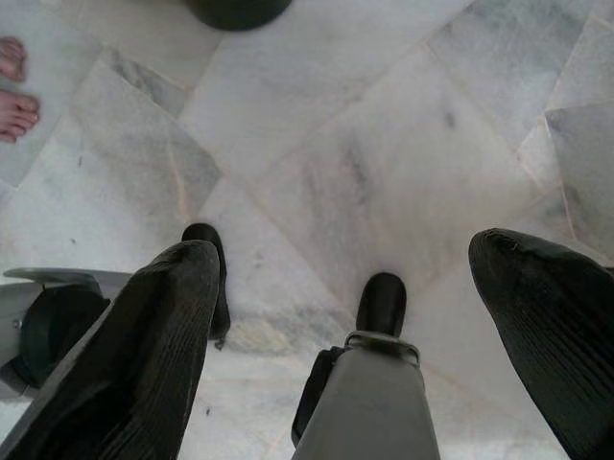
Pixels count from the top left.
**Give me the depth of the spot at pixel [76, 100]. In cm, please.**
70.5

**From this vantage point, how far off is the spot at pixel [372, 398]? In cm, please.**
20.0

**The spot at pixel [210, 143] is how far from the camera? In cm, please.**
67.8

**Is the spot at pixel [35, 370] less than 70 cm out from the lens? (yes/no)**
Yes.

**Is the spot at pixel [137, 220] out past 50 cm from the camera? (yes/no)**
Yes.

